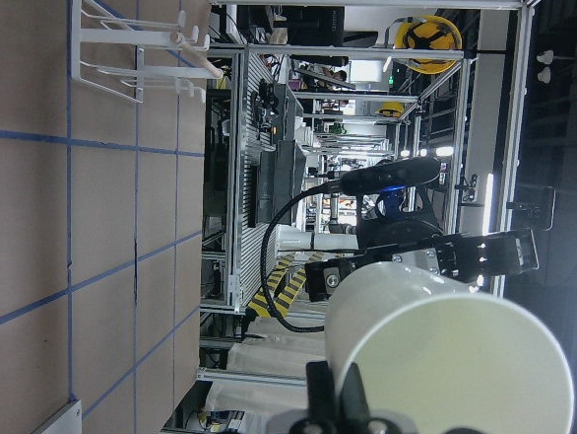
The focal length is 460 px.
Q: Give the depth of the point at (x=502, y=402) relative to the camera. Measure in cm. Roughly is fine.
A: 17
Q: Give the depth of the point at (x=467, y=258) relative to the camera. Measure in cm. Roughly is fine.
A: 31
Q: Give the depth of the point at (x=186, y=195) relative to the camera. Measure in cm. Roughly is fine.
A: 130
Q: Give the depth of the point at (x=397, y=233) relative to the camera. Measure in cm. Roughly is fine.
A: 36
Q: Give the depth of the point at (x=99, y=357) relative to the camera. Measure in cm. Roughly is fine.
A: 87
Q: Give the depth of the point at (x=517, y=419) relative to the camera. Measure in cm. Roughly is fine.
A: 17
